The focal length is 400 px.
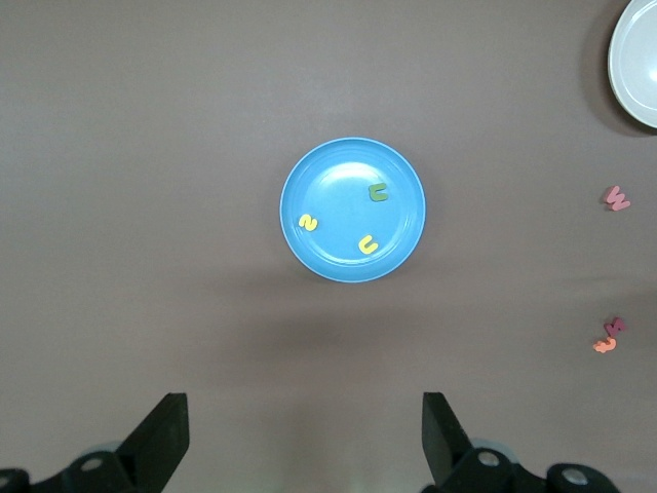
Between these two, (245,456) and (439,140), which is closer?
(439,140)

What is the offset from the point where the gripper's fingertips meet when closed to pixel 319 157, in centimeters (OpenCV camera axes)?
(-0.6, -18.8, 37.4)

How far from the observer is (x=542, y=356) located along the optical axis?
0.605 metres

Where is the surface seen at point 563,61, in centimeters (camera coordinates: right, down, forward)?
(31.1, -25.5, 52.9)

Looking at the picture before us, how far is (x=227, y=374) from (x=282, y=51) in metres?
0.471

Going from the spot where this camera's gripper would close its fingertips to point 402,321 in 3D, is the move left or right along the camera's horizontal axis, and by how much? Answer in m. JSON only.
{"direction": "right", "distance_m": 0.117}

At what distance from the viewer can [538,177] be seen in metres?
0.556

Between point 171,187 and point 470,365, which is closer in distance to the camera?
point 171,187

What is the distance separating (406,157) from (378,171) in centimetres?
4.3

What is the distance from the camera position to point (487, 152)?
55.0cm

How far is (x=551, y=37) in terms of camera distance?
52.4cm

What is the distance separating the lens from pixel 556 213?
0.566 metres

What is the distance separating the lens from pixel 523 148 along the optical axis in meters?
0.549

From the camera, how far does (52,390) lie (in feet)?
2.015

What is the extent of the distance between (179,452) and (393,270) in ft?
1.522

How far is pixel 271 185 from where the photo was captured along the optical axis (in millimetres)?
558

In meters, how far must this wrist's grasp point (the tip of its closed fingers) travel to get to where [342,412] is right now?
0.496

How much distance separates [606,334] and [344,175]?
1.523 feet

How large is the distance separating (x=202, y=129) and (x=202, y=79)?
6.6 cm

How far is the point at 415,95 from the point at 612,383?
0.534 meters

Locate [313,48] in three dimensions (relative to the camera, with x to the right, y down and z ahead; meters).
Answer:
(-0.024, -0.268, 0.526)

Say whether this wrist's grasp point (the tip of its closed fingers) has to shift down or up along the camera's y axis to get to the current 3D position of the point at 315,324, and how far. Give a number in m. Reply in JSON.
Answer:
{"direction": "down", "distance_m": 0.047}

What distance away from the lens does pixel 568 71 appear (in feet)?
1.744

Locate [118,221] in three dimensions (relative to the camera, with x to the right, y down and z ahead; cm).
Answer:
(-30.6, -4.2, 56.7)
